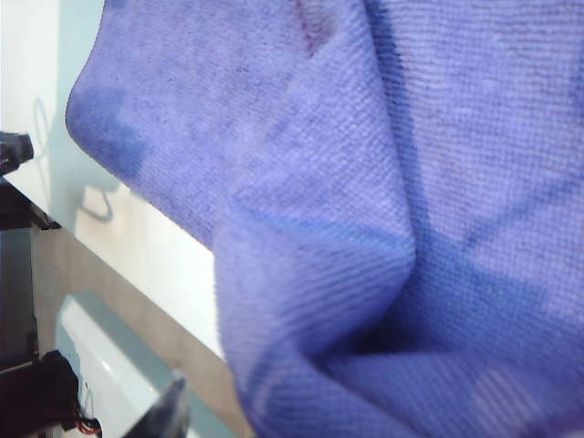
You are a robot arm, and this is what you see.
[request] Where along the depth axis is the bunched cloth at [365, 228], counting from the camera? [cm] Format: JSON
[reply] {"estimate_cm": 11.7}
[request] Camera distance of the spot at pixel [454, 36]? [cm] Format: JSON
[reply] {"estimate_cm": 11.7}
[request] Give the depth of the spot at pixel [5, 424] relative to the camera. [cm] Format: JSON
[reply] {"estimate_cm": 32.5}
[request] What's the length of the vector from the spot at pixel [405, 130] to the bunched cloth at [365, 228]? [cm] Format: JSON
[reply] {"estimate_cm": 3.5}
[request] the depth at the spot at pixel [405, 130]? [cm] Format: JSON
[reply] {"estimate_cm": 12.8}
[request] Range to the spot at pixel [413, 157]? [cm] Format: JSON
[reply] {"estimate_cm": 12.7}
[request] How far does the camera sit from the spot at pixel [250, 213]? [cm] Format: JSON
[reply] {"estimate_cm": 12.5}
